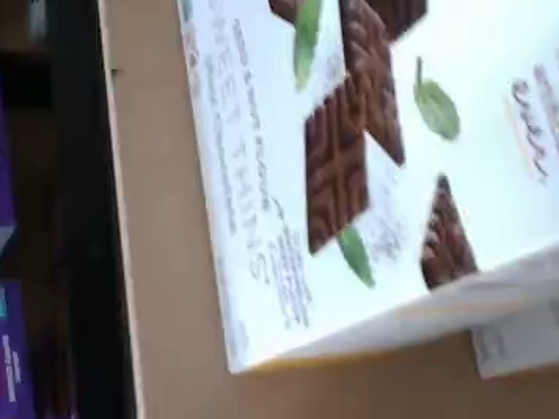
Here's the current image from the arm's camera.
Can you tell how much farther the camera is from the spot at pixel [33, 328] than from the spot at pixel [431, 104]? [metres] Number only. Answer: 0.74
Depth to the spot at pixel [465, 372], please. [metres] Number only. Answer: 0.33
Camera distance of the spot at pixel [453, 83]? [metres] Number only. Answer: 0.19
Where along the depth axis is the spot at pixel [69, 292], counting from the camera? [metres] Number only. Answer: 0.35
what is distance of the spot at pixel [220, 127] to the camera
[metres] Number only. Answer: 0.30
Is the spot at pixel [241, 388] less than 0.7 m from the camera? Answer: Yes
